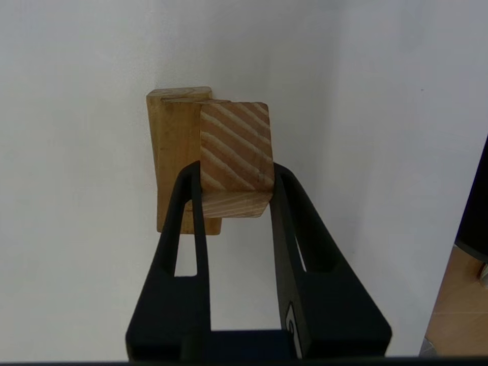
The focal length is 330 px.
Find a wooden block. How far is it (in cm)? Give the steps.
Location: (237, 166)
Edge pixels: (235, 102), (237, 216)
Span in the image = sqrt((237 - 235)^2 + (216 - 102)^2) = 114 px
Real span: about 4.3 cm
Depth = focal length * real span / span in the image = 330 * 4.3 / 114 = 12.4 cm
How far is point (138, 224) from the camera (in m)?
0.19
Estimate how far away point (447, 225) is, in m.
0.20
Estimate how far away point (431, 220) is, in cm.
19.9
